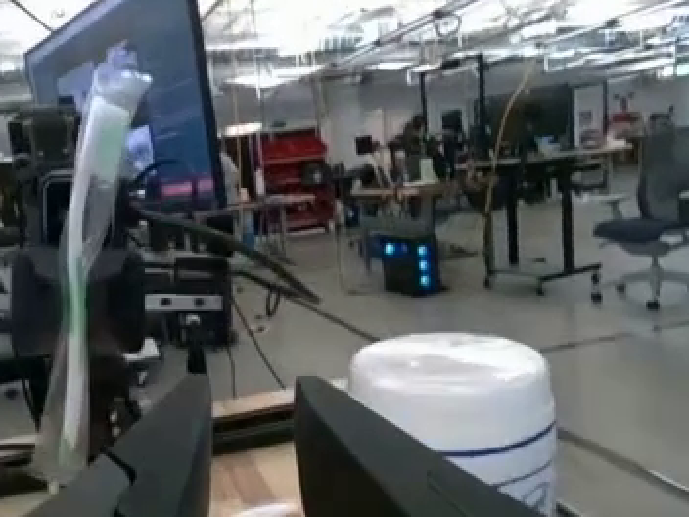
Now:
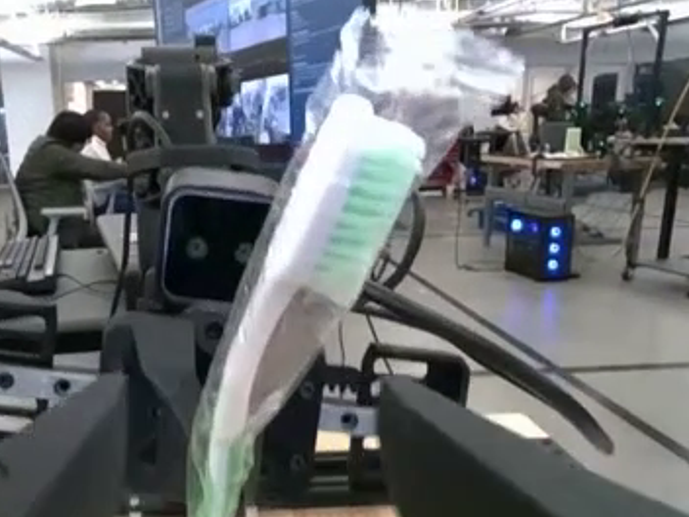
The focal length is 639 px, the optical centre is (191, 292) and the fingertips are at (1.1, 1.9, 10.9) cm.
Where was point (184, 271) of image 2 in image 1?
[57, 228]
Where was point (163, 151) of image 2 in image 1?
[37, 165]
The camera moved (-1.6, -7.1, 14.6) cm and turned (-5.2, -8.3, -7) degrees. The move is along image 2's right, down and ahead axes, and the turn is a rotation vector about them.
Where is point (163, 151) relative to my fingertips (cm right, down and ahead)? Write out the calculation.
Same point in image 1: (37, 165)
Lens distortion: small
Without the rotation = (37, 165) rotated by (5.2, 8.3, 7) degrees = (150, 95)
Parallax in y = 95 - 151 = -56 px
Pixels from centre = 95 - 292 = -197 px
Depth = (focal length × move down - pixels from centre × move ahead) / parallax = (639 × (-7.1) - (-197) × 14.6) / (-56) = (-4536.9 - (-2876.2)) / (-56) = -1660.7 / (-56) = 29.7 cm
Right of the camera = (x - centre x) × depth / focal length = (163 - 191) × 29.7 / 639 = -1.3 cm
Down from the camera = (y - centre y) × depth / focal length = (151 - 292) × 29.7 / 639 = -6.6 cm
Offset = (right, down, depth) - fingertips = (-1.3, -6.6, 29.7) - (1.1, 1.9, 10.9) = (-2.4, -8.5, 18.8) cm
Is that point where the fingertips would close? no
